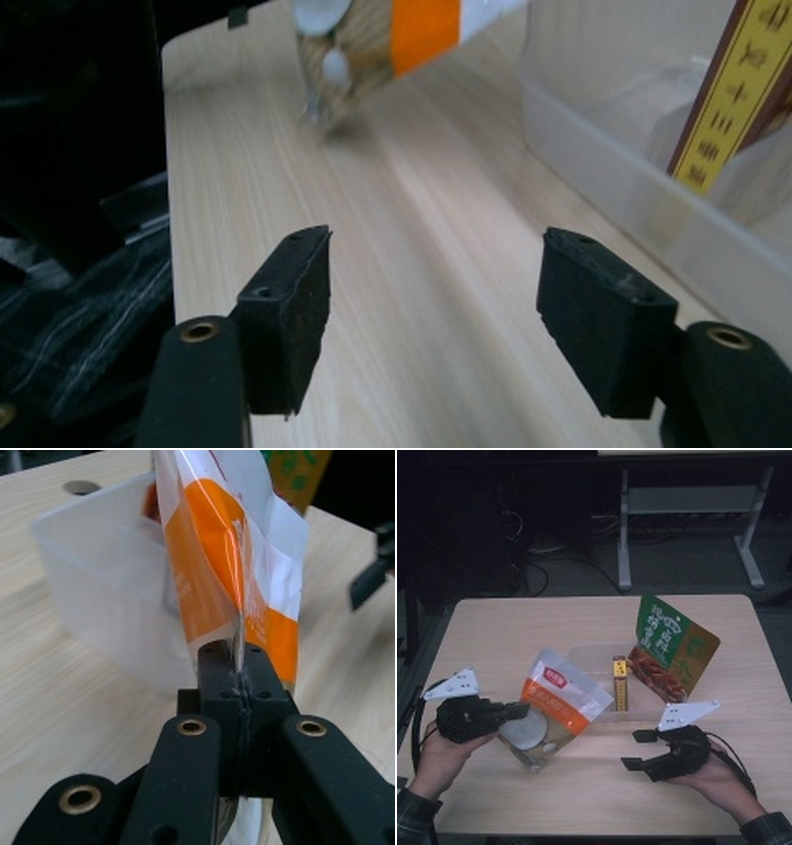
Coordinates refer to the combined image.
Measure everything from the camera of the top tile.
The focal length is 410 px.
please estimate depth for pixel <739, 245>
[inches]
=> 4.9
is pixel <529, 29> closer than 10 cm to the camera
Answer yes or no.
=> no
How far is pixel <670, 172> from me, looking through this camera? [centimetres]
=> 15.8
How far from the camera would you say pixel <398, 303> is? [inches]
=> 7.4
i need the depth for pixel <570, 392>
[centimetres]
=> 15.1
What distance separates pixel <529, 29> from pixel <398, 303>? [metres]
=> 0.146
